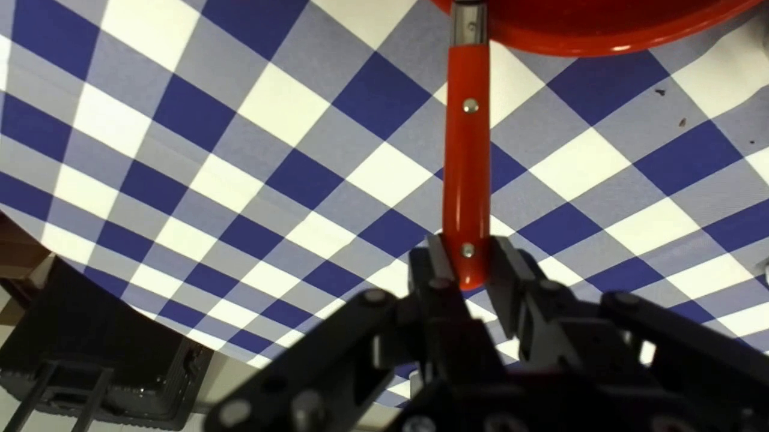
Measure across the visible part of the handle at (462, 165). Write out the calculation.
True size ≈ 1.6 cm
Edge pixels: (444, 165), (489, 167)
Apparent size = √((489 - 444)² + (167 - 165)²) = 45 px
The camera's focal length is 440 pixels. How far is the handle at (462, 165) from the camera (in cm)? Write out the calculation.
Depth = focal length · true size / apparent size = 440 · 1.6 / 45 = 15.6 cm
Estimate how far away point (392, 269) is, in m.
0.371
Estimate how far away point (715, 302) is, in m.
0.356
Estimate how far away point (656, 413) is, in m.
0.077
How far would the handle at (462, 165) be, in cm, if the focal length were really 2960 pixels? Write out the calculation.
Depth = focal length · true size / apparent size = 2960 · 1.6 / 45 = 105.2 cm
